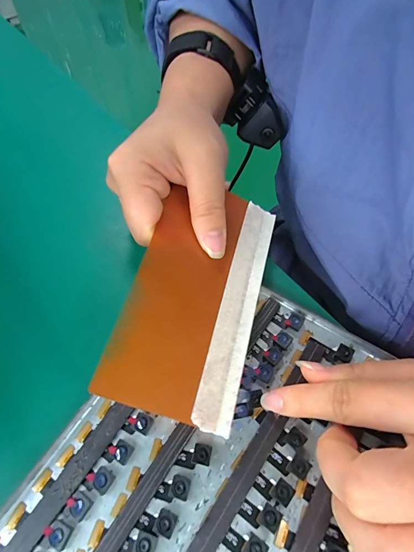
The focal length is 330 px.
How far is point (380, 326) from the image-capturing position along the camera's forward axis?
20.6cm

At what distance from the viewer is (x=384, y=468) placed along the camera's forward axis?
0.355 ft

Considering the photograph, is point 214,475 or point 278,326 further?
point 278,326

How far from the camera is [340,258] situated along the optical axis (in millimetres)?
209

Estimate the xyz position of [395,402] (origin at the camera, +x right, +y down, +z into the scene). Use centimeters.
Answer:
(7.2, 4.8, 12.4)

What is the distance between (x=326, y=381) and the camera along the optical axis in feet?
0.489

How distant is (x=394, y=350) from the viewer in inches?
8.02

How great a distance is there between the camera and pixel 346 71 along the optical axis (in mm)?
165

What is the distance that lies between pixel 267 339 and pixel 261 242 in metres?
0.059

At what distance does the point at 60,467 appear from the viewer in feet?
0.511

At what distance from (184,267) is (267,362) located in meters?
0.070

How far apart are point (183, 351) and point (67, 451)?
0.251 ft

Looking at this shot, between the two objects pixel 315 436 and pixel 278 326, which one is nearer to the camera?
pixel 315 436

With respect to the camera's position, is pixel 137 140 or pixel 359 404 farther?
pixel 137 140

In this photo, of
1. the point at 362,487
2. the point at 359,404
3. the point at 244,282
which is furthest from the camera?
the point at 244,282

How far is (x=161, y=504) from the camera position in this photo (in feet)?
0.487

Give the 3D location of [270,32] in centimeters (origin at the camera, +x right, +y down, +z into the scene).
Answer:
(4.3, -16.8, 22.3)

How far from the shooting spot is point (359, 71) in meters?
0.160

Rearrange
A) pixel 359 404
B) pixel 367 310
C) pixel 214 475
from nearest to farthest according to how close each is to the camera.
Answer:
pixel 359 404 < pixel 214 475 < pixel 367 310

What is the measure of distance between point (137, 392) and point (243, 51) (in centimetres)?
26.2

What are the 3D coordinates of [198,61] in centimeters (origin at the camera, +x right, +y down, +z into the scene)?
(-0.6, -14.8, 22.3)

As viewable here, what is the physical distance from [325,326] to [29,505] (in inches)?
6.75

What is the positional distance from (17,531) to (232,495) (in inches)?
3.72
